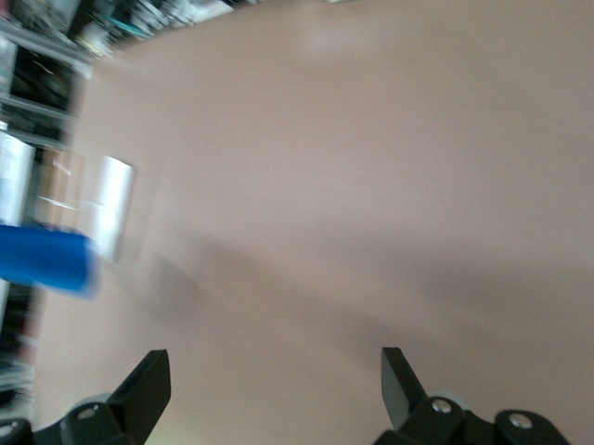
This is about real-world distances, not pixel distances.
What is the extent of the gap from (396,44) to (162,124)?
537 mm

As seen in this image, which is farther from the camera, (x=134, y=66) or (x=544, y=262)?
(x=134, y=66)

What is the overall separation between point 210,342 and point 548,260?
441 millimetres

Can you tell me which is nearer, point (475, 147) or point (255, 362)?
point (475, 147)

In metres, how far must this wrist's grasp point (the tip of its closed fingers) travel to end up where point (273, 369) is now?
0.299

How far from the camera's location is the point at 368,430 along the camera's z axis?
0.339 metres

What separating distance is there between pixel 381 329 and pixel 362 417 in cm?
8.8

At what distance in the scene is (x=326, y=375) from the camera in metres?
0.384

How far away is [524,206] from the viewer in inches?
10.98

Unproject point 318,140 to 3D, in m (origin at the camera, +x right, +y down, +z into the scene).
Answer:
(0.024, -0.101, 0.436)

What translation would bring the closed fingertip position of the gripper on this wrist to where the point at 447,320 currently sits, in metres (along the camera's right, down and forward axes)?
(0.138, 0.023, 0.143)

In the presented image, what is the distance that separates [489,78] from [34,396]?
143.1 cm

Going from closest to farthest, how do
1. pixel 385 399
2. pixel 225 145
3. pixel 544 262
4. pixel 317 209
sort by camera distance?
pixel 385 399, pixel 544 262, pixel 317 209, pixel 225 145

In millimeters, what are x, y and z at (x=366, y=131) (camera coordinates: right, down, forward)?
(73, -101, 391)

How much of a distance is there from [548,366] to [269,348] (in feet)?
0.961

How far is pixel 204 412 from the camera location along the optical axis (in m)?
0.522

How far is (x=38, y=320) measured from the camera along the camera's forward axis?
1202 millimetres

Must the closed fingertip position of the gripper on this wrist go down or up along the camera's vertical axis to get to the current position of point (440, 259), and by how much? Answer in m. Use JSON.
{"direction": "up", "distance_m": 0.028}

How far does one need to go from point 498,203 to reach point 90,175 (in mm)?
1066

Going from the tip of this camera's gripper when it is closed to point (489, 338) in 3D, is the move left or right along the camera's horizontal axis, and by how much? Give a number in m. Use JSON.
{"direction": "right", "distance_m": 0.162}

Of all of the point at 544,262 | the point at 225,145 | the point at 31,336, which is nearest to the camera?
the point at 544,262

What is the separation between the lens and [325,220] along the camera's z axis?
16.30 inches

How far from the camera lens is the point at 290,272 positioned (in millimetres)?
440

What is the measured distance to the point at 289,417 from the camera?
16.13 inches

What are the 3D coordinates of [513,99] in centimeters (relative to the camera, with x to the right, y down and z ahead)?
(17.7, -10.3, 29.4)

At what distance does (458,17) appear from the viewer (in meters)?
0.337
